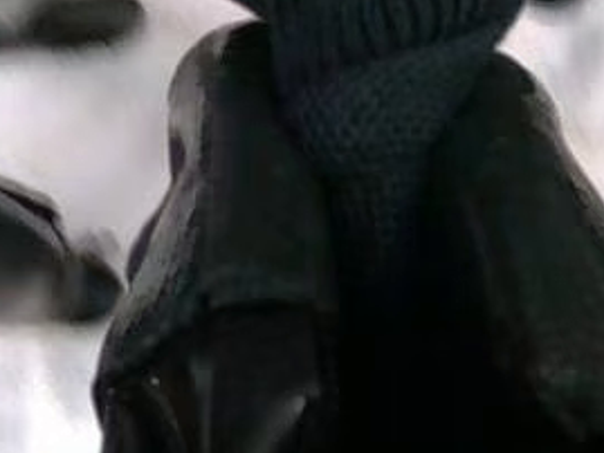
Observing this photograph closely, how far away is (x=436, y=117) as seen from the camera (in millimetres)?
67

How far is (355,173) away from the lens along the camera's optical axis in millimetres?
66

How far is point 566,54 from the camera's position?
0.955m

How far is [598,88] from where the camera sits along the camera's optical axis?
95.6 cm

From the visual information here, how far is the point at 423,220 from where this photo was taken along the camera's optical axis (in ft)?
0.220

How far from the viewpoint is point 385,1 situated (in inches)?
2.54

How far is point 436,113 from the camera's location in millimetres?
67

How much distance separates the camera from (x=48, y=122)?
86.7 centimetres

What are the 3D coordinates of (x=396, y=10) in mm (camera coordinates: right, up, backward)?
(7, 16, -65)

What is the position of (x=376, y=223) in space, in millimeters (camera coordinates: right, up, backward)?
(5, 0, -66)

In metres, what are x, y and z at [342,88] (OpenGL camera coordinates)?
(0.003, 0.010, -0.066)

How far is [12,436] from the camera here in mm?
840
